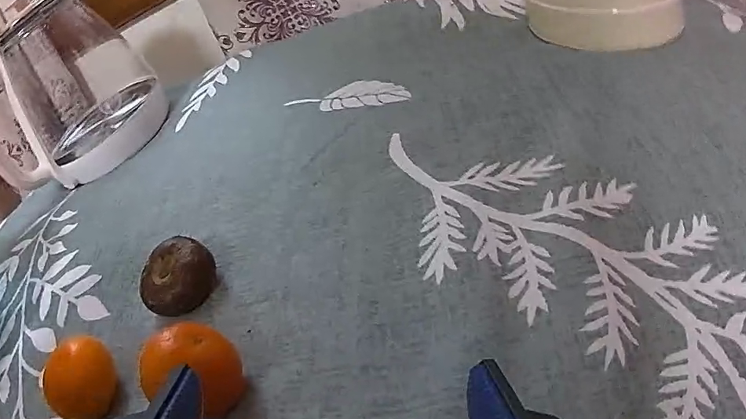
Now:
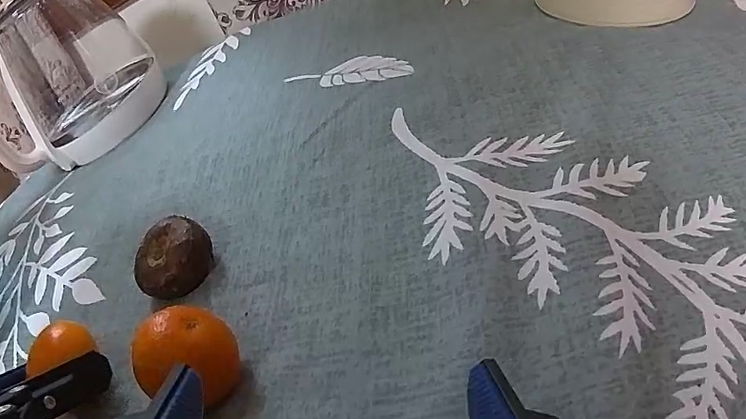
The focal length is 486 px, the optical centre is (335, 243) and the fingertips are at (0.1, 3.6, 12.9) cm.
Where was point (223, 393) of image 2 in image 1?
[227, 406]
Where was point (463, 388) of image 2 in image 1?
[459, 398]
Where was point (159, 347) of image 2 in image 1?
[166, 362]
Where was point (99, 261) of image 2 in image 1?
[103, 279]
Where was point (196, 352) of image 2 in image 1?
[201, 367]
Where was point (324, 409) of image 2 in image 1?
out of view
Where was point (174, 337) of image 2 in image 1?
[181, 351]
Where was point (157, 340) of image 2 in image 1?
[164, 355]
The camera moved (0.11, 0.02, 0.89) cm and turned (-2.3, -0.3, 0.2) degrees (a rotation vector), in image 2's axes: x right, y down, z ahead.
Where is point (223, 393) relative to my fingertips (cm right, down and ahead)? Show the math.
Match in image 1: (227, 406)
Lens distortion: small
Without the rotation = (227, 406) rotated by (2.3, 0.3, -0.2) degrees = (232, 385)
Shift in x = 232 - 223 = 9 px, too small to triangulate
Estimated depth ~ 16.3 cm
Right of the camera ~ -4.0 cm
Down from the camera ~ 5.3 cm
Offset = (right, down, depth) - fingertips = (-4.0, 5.3, 16.3) - (0.1, 3.6, 12.9) = (-4.1, 1.7, 3.4) cm
Is that point where the fingertips would close? no
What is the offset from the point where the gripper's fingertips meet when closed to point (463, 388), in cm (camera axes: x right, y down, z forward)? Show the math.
Match in image 1: (459, 398)
Lens distortion: too large to triangulate
Estimated depth ~ 13.5 cm
Right of the camera ~ 3.8 cm
Down from the camera ~ 4.3 cm
Offset = (right, down, depth) - fingertips = (3.8, 4.3, 13.5) - (0.1, 3.6, 12.9) = (3.7, 0.7, 0.6) cm
Is that point where the fingertips would close? maybe
